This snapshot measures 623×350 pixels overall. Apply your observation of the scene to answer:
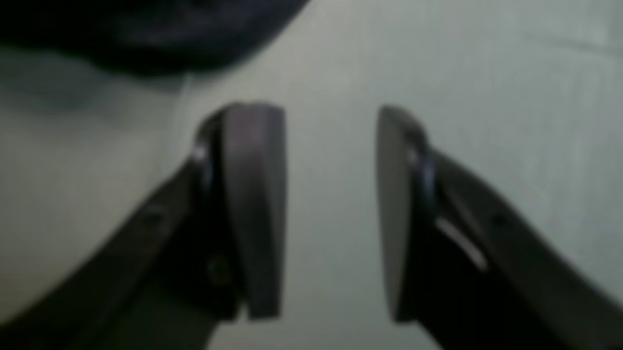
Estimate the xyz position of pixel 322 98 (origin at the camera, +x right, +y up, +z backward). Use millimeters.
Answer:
(5, 36, -244)

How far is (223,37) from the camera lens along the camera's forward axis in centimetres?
24.7

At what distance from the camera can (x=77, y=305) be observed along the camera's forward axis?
0.214ft

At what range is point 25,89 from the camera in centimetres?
25.5

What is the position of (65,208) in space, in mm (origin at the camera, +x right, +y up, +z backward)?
(-115, -16, -241)

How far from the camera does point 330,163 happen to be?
0.778 feet

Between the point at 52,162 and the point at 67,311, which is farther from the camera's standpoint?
the point at 52,162

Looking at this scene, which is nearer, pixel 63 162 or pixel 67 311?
pixel 67 311

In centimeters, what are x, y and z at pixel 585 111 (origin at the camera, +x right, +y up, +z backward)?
(12.6, 2.9, -22.9)

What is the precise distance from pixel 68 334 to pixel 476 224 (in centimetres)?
5.7

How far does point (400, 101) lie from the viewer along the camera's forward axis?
0.240 meters

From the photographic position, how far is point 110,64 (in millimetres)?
254

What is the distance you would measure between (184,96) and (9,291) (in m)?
0.119

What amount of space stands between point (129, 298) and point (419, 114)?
0.192 m

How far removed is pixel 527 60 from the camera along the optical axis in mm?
237

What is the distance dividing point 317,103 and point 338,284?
86 mm

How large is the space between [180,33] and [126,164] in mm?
67

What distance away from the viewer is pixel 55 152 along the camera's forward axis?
0.247m

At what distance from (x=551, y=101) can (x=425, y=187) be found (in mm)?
177

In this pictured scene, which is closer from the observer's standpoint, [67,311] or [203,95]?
[67,311]

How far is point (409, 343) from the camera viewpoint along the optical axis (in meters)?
0.219
